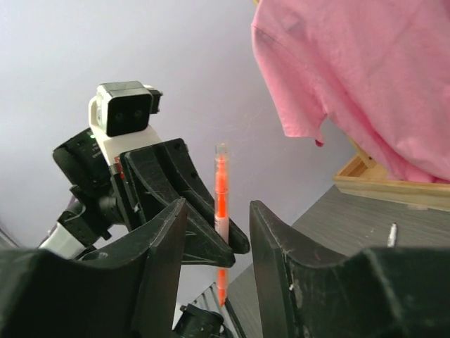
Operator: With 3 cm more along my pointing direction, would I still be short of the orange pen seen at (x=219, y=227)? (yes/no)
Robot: no
